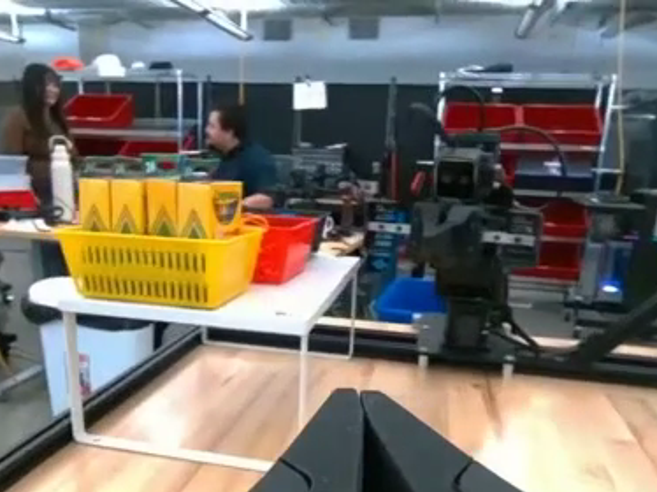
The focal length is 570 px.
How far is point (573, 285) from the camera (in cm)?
372.7
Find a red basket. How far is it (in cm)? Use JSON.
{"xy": [287, 243], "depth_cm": 54.5}
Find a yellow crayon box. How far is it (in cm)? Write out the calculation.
Location: (160, 190)
Opposite edges: (160, 179), (163, 235)
Apparent size = sqrt((163 - 160)^2 + (235 - 179)^2) = 56 px
Actual size ≈ 4.4 cm
Distance from the camera = focal length * actual size / apparent size = 570 * 4.4 / 56 = 44.8 cm
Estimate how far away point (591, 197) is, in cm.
367.1
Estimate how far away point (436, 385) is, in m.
0.687
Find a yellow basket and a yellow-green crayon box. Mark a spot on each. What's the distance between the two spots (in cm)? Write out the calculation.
Yellow basket: at (141, 269), depth ≈ 45.0 cm
Yellow-green crayon box: at (130, 213), depth ≈ 45.5 cm
Gap across the image ≈ 4.7 cm
Depth gap = 45.5 - 45.0 = 0.5 cm
Total distance = sqrt(gap across the image^2 + depth gap^2) = sqrt(4.7^2 + 0.5^2) = 4.7 cm
